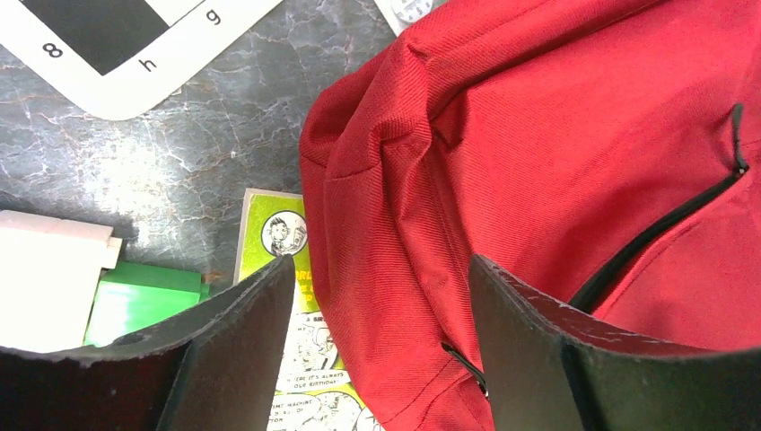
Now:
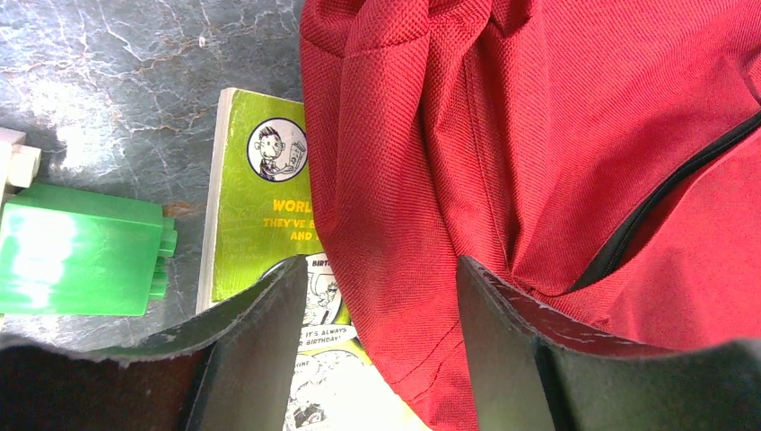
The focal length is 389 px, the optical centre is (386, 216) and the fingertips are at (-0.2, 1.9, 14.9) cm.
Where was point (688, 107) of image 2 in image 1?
[655, 175]
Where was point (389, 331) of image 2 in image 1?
[377, 377]
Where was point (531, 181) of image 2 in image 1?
[491, 252]
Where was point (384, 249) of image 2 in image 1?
[366, 310]
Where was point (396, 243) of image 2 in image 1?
[378, 304]
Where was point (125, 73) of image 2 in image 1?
[179, 181]
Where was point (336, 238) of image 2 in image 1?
[329, 300]
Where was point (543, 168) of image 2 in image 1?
[500, 241]
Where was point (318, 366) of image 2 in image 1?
[319, 405]
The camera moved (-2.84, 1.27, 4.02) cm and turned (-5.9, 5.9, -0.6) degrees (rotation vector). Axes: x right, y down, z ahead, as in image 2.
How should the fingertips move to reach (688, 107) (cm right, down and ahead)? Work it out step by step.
Match in image 1: (655, 175)
Lens distortion: small
With the camera's turn undone = (655, 175) rotated by (5.9, -5.9, 0.6) degrees = (604, 140)
Shift in x = 604 − 688 = -84 px
Pixels from centre = 604 − 386 = 218 px
Depth = (focal length × move right − pixels from centre × move ahead) ÷ shift = (389 × (-2.84) − 218 × 4.02) ÷ (-84) = (-1104.76 − 876.36) ÷ (-84) = -1981.12 ÷ (-84) = 23.6 cm
Right of the camera ≈ 18.6 cm
Down from the camera ≈ -6.7 cm
Offset = (right, down, depth) − fingertips = (18.6, -6.7, 23.6) − (-0.2, 1.9, 14.9) = (18.8, -8.6, 8.7) cm
If I closed now, would that point be between the fingertips? no
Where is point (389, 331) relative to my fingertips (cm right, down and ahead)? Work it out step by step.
Match in image 1: (377, 377)
Lens distortion: small
With the camera's turn undone = (377, 377) rotated by (5.9, -5.9, 0.6) degrees = (336, 333)
Shift in x = 336 − 389 = -53 px
Pixels from centre = 336 − 386 = -50 px
Depth = (focal length × move right − pixels from centre × move ahead) ÷ shift = (389 × (-2.84) − (-50) × 4.02) ÷ (-53) = (-1104.76 − (-201)) ÷ (-53) = -903.76 ÷ (-53) = 17.1 cm
Right of the camera = (x − centre x) × depth ÷ focal length = (389 − 386) × 17.1 ÷ 389 = 0.1 cm
Down from the camera = (y − centre y) × depth ÷ focal length = (331 − 216) × 17.1 ÷ 389 = 5.1 cm
Offset = (right, down, depth) − fingertips = (0.1, 5.1, 17.1) − (-0.2, 1.9, 14.9) = (0.3, 3.2, 2.2) cm
If I closed now, would that point be between the fingertips? no
